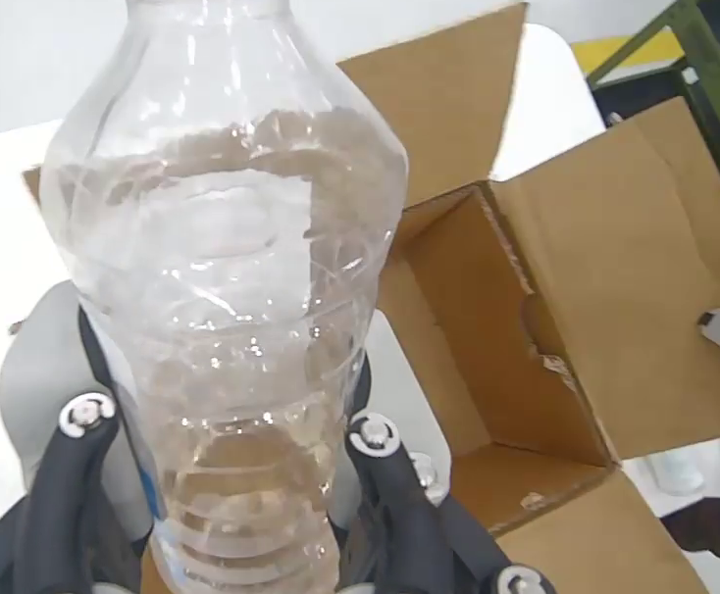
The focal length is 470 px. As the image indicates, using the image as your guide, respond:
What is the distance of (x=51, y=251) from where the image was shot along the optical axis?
424 millimetres

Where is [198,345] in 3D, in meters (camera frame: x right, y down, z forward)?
(-0.029, 0.009, 0.081)

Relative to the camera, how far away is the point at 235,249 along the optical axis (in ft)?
0.250

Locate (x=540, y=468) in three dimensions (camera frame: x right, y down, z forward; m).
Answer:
(0.141, 0.135, 0.402)

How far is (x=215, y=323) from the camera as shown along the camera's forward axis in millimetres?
80

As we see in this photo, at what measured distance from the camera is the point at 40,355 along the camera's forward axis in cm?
8.9

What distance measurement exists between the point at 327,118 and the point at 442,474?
7.1cm

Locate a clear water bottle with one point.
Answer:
(220,237)

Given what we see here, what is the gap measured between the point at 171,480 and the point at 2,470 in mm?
426

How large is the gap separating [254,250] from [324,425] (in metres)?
0.045

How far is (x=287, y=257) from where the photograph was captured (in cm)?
8.1

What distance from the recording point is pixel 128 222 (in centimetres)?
7.1

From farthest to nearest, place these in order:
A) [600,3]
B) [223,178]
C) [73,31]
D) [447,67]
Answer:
[600,3] > [73,31] > [447,67] > [223,178]

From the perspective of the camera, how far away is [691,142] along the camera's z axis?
36.7 centimetres

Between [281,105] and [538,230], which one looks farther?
[538,230]

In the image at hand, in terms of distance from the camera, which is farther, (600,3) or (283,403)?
(600,3)

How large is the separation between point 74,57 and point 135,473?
1.352 metres

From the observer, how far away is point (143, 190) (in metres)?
0.070
